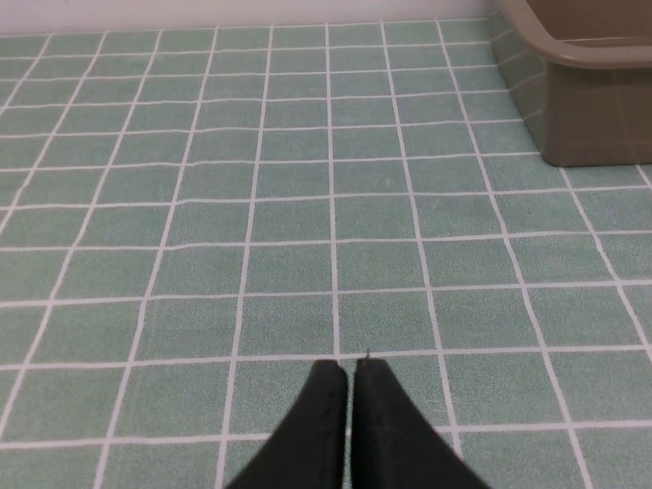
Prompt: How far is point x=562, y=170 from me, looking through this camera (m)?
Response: 0.38 metres

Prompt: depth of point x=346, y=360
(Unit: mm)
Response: 274 millimetres

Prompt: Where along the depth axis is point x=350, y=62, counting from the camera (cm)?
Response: 49 centimetres

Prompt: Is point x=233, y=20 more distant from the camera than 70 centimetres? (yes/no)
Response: no

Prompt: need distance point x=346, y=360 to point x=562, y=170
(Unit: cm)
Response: 20 centimetres

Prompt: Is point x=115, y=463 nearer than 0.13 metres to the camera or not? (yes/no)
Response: no

